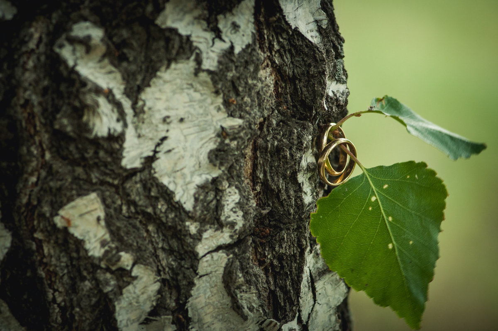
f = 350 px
Let me know whether the pair of interlocked gold rings exceeds 8 mm in width. (Y/N)

Y.

Tell me the actual length of the pair of interlocked gold rings. [millimetres] Leave out the unit.

32

At what distance from the camera does the branch stem at x=351, y=116 appear? [millimetres] Leave out the unit.

170

